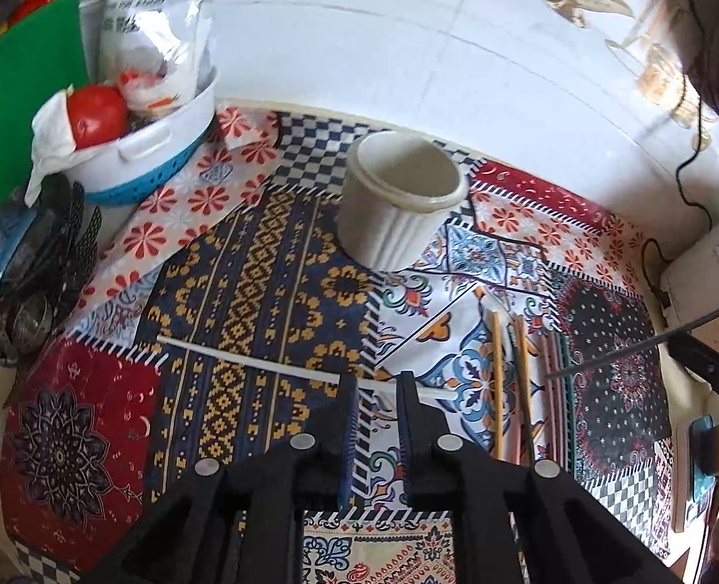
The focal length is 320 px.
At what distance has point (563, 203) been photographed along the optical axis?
0.367 meters

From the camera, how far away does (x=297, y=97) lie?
31.2 cm

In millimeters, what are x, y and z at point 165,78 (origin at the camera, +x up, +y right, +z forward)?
(170, -157, 171)

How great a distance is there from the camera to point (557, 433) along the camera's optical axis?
230 millimetres

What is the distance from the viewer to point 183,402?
19.3cm

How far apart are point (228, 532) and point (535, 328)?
315 mm

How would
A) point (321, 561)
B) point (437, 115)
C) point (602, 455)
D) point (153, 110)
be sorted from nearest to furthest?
point (321, 561) → point (153, 110) → point (602, 455) → point (437, 115)

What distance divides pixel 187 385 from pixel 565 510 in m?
0.232

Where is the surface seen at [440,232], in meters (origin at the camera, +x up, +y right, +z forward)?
(0.062, 0.083, 0.316)

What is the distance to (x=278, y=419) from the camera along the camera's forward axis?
0.203 metres

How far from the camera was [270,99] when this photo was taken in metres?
0.314

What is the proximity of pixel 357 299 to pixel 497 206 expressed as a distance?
0.240 m

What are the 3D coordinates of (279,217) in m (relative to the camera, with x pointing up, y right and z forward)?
(0.071, -0.077, 0.288)

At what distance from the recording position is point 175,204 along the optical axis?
0.259 metres

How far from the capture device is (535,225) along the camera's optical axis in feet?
1.204

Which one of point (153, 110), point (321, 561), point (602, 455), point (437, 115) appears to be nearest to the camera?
point (321, 561)

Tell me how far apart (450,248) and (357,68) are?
0.220 m

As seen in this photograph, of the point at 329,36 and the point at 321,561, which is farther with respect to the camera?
the point at 329,36

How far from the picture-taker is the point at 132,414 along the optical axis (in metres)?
0.178

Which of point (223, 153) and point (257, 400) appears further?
point (223, 153)

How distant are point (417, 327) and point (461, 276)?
71 millimetres

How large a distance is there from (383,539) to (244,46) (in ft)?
1.553
